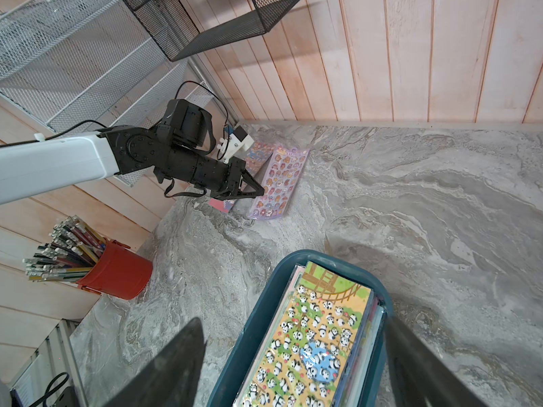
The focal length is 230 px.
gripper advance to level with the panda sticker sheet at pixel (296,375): 9 centimeters
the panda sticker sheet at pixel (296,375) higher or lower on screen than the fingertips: lower
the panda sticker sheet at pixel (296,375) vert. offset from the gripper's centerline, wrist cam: 20 centimeters down
